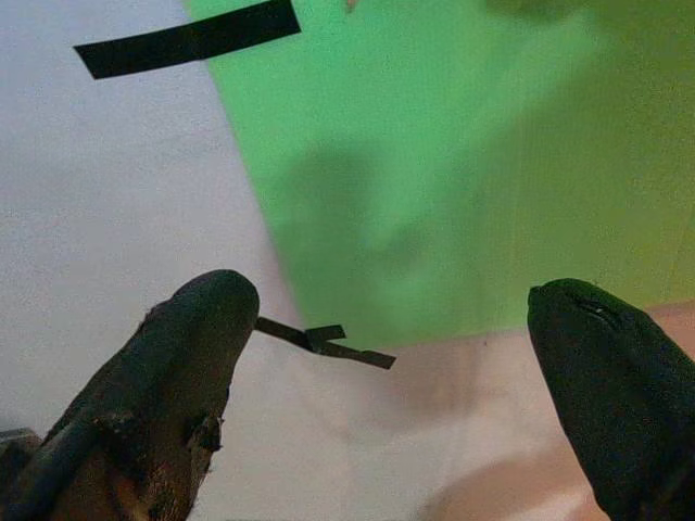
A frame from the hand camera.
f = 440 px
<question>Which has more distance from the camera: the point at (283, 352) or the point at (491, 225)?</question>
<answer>the point at (283, 352)</answer>
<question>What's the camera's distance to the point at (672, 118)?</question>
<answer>9.7in</answer>
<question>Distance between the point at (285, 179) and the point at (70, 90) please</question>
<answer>4.8in</answer>
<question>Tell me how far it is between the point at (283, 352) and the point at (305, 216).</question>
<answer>5.0in</answer>
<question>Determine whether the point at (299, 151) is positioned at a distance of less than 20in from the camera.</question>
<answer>yes</answer>
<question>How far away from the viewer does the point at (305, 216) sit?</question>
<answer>11.1in</answer>
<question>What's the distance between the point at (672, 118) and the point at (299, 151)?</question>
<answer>8.3in</answer>
